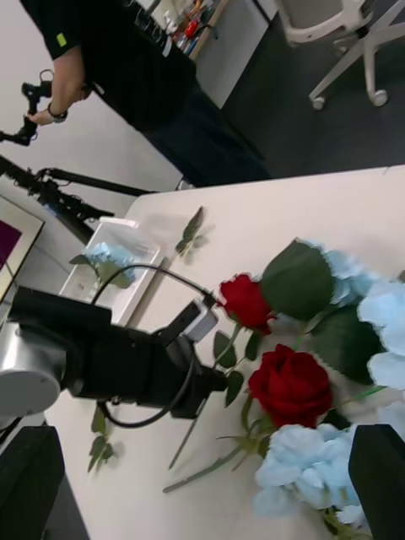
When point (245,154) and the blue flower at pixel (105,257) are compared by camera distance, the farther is point (245,154).
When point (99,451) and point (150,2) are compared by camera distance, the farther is point (150,2).
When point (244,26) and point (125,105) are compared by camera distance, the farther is point (244,26).
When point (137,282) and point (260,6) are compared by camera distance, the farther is point (260,6).
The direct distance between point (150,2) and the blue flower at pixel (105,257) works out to 2.1 meters.
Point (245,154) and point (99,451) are 1.2 meters apart.
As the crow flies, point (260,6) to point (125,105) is 2.5 meters.
